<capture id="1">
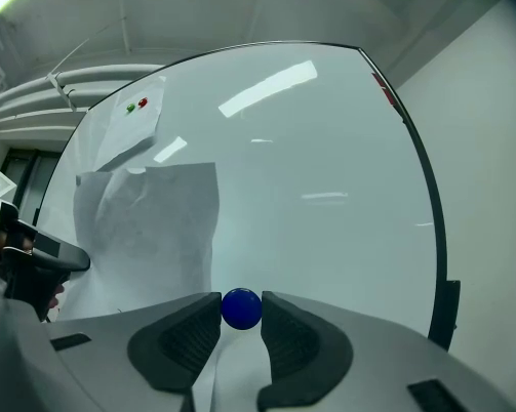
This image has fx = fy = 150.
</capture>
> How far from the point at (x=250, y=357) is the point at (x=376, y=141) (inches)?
Estimated: 12.1 inches.
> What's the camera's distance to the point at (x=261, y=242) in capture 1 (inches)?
The camera is 6.1 inches from the point at (x=261, y=242) in capture 1.
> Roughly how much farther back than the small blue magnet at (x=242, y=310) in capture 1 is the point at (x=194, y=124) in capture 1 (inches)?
Estimated 5.6 inches.
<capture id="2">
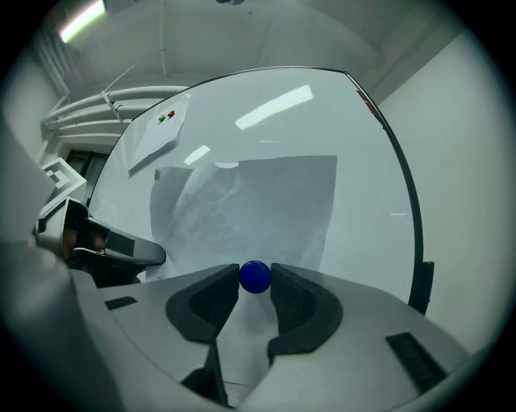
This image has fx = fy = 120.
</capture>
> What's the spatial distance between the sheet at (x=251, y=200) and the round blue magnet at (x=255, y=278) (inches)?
3.4 inches
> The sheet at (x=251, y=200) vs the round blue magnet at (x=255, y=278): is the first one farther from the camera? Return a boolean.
True
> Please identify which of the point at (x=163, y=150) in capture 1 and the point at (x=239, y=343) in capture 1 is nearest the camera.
The point at (x=239, y=343) in capture 1 is nearer the lens.
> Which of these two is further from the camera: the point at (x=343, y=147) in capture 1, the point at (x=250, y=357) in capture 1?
The point at (x=343, y=147) in capture 1 is further.
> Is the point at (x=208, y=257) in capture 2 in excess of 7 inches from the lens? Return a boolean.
False
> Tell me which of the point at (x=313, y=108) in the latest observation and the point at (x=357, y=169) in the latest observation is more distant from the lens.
The farther one is the point at (x=313, y=108) in the latest observation.
